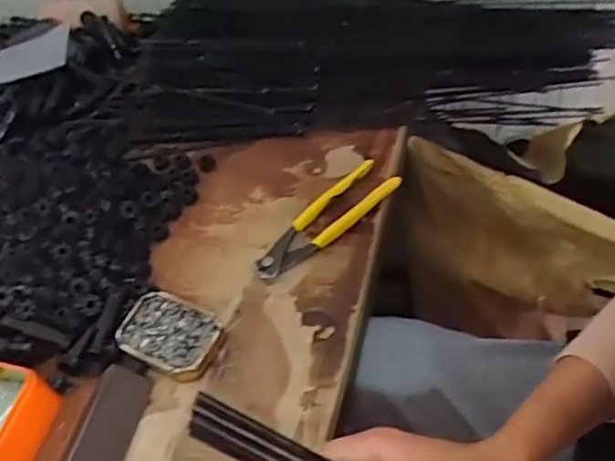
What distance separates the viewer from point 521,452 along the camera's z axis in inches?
14.52

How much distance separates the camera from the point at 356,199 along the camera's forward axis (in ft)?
1.785

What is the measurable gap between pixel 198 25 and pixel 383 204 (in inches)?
14.49

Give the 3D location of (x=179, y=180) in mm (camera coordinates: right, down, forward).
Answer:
(-136, -53, 593)

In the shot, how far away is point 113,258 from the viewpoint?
20.92 inches

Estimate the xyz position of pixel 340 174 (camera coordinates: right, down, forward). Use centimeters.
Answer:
(3.5, -5.8, 58.0)

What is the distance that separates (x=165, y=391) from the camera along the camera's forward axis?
0.464 m

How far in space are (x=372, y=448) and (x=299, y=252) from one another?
0.671 feet

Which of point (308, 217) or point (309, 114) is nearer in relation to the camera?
point (308, 217)

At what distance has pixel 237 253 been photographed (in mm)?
537

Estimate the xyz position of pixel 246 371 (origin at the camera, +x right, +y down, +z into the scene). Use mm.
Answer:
(-51, 118, 466)

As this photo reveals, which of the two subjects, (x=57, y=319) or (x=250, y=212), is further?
(x=250, y=212)

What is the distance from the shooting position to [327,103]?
61.6cm

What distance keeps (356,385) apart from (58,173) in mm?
357

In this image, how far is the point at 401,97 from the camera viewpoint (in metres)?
0.606

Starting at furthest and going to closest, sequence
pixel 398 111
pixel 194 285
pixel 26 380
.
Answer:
pixel 398 111, pixel 194 285, pixel 26 380

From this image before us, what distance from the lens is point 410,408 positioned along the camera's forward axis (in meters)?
0.487

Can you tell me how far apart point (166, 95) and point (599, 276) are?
1.703 feet

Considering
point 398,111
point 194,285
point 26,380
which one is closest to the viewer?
point 26,380

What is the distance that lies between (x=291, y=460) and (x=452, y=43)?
1.380 ft

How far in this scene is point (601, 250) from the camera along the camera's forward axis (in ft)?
1.937

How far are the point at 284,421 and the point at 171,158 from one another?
1.075 ft

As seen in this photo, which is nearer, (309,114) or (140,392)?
(140,392)
